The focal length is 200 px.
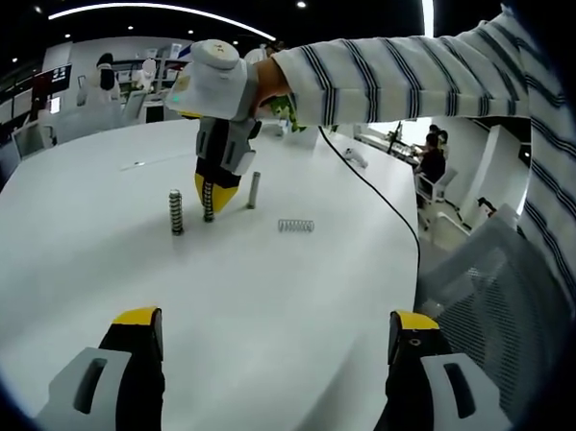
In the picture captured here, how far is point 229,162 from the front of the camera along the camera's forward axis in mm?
213

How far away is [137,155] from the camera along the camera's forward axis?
41.5 centimetres

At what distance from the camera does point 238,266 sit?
21.3cm

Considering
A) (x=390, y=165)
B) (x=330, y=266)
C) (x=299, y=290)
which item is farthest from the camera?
(x=390, y=165)

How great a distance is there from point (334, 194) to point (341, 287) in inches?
10.68

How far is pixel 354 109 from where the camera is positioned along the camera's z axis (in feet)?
0.683

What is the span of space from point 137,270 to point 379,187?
65.7 cm

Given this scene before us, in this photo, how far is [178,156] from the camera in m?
0.446

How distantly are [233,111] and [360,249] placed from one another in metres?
0.254

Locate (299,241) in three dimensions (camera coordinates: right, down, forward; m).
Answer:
(0.016, 0.036, 0.279)

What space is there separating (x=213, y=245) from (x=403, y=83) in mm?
301

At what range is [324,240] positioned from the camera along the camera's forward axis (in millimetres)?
293

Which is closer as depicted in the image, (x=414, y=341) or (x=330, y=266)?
(x=414, y=341)

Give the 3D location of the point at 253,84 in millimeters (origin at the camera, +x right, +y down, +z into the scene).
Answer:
(-31, -123, 161)

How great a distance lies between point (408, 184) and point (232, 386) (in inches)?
37.50

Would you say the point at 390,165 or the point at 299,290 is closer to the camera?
the point at 299,290

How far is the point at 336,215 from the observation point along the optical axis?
1.212 feet

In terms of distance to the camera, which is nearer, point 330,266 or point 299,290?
point 299,290

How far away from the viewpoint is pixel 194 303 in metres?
0.159

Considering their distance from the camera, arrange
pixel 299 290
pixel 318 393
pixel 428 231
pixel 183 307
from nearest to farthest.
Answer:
pixel 318 393 → pixel 183 307 → pixel 299 290 → pixel 428 231

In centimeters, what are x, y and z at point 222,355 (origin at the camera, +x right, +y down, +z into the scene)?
(-5.0, 11.0, 12.6)

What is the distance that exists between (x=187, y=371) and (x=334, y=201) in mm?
391

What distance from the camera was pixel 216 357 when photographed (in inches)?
4.86
